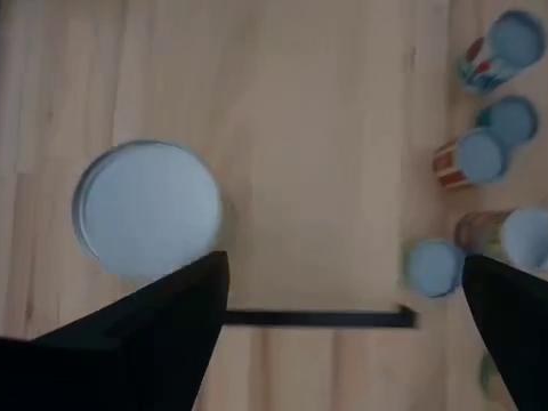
- the blue-grey-topped can @ 509,118 lateral position vs fingertips: 0.218 meters right
- the blue-grey-topped can @ 509,118 along-axis offset from the fingertips: 0.363 meters
- the blue-grey-topped can @ 509,118 vertical alignment error from the gripper axis, hand camera: 0.007 meters up
